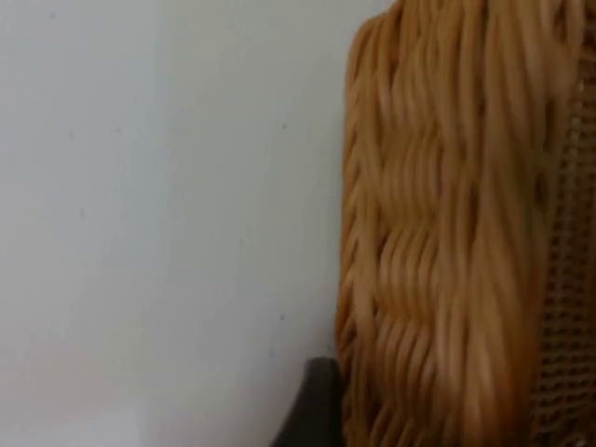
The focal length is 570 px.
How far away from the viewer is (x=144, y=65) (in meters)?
0.12

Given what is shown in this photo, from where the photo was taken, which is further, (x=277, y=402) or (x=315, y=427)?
(x=277, y=402)

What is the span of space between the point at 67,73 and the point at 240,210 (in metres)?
0.04

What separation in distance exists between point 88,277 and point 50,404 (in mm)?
27

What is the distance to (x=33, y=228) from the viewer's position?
11.2 cm

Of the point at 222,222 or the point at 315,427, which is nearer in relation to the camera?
the point at 315,427

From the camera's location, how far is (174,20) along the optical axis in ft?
0.39

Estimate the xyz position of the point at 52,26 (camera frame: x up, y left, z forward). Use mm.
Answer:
(39, 47, 109)

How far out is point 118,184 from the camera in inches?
4.65

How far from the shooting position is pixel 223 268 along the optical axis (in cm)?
13.1

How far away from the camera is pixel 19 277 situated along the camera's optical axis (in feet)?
0.37

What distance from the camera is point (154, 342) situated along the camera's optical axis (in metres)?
0.12

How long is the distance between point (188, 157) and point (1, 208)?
0.123 feet

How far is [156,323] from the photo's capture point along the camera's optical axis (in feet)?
0.41

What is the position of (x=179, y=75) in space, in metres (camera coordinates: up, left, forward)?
(0.034, 0.026, 0.122)

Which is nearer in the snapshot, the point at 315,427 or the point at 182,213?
the point at 315,427
